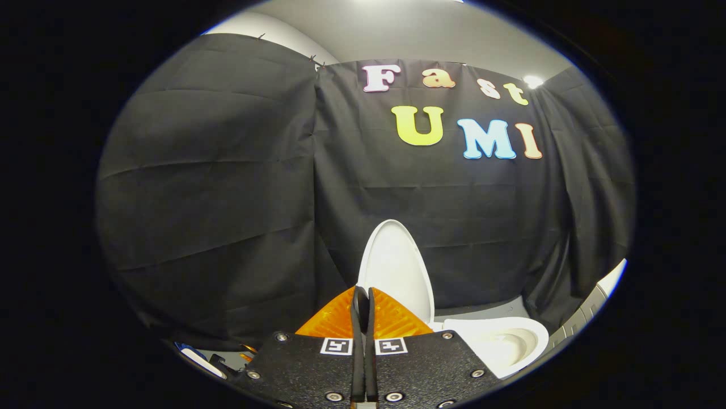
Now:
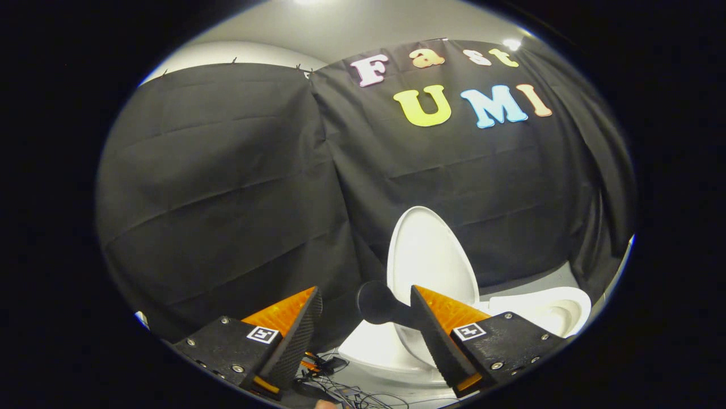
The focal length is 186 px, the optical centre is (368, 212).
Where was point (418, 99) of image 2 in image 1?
[414, 116]
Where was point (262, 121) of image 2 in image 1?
[259, 100]
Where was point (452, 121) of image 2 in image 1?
[440, 145]
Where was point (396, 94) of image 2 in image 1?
[395, 107]
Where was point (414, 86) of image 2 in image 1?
[415, 103]
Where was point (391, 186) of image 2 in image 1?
[363, 195]
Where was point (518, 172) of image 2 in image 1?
[491, 205]
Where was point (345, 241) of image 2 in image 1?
[303, 241]
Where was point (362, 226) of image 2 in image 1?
[324, 229]
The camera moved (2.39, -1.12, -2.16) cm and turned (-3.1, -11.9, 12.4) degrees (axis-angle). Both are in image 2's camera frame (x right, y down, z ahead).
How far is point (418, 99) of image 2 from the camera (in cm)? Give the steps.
In image 1: (414, 116)
Lens distortion: too large to triangulate
Estimated depth ≈ 89.3 cm
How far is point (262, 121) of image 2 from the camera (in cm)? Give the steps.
In image 1: (259, 100)
Lens distortion: too large to triangulate
Estimated depth ≈ 71.5 cm
